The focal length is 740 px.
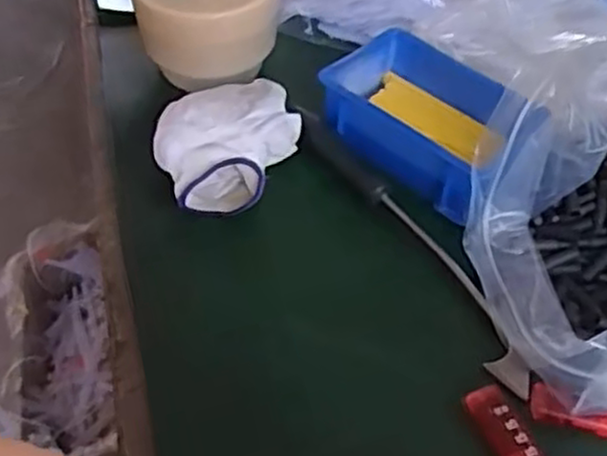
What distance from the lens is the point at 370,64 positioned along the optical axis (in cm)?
57.9

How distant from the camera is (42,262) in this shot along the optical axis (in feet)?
3.888

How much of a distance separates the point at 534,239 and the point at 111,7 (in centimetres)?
42.7

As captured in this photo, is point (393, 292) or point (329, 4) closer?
point (393, 292)

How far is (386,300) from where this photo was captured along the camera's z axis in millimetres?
476

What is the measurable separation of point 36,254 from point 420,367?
0.875 metres

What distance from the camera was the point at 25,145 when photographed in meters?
1.729

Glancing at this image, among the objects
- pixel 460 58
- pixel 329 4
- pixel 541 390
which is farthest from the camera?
pixel 329 4

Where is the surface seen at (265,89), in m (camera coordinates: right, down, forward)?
(-0.028, -0.103, 0.545)

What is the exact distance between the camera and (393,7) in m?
0.664

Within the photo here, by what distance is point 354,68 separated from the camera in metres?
0.569

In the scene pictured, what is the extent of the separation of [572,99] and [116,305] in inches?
11.89

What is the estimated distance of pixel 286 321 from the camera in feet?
1.581

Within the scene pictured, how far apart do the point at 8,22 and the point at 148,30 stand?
5.949ft

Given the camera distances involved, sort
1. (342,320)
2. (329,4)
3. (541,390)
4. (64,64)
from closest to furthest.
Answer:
1. (541,390)
2. (342,320)
3. (329,4)
4. (64,64)

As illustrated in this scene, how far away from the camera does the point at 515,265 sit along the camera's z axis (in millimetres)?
477

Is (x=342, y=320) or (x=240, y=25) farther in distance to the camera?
(x=240, y=25)

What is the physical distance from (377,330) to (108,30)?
0.369 m

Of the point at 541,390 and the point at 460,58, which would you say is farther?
the point at 460,58

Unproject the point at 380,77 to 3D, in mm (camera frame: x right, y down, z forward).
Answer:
(63, -123, 593)

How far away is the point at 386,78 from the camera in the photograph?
59.6 cm

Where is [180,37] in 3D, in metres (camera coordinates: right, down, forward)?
(-0.089, -0.139, 0.534)

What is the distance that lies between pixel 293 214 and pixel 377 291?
8.9 cm
